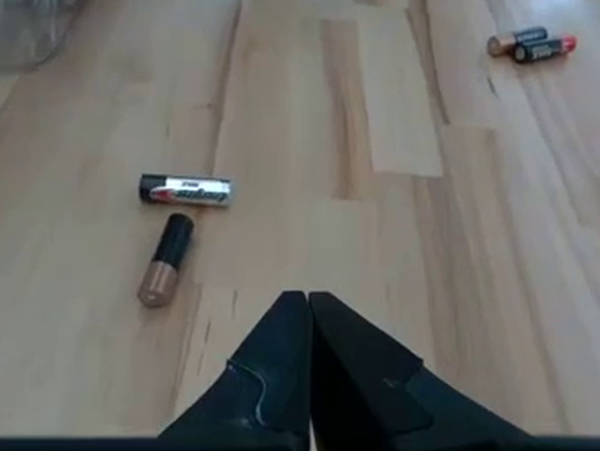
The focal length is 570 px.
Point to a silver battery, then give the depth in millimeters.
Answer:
[185, 189], 295 millimeters

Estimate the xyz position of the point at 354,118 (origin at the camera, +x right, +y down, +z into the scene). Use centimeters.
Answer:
(3.4, -6.8, 37.0)

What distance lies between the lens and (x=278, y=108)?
36.9cm

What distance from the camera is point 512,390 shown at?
252mm

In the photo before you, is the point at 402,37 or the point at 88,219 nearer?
the point at 88,219

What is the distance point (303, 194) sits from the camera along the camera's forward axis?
31.8 centimetres

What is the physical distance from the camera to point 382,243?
300 millimetres

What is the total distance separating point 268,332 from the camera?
0.086 metres

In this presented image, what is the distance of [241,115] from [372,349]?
29.7cm

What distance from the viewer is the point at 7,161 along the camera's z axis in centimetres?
31.1

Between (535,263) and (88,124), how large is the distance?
26.4 cm

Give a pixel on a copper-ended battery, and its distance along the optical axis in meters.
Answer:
(166, 259), 0.263 meters

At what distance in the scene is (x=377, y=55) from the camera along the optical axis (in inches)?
16.72

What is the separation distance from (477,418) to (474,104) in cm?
35.9

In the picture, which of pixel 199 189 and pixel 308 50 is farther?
pixel 308 50

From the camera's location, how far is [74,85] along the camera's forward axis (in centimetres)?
36.4

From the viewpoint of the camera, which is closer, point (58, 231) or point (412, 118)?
point (58, 231)

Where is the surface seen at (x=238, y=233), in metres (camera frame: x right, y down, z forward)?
(-0.032, 0.004, 0.294)

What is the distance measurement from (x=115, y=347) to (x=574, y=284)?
0.732 ft
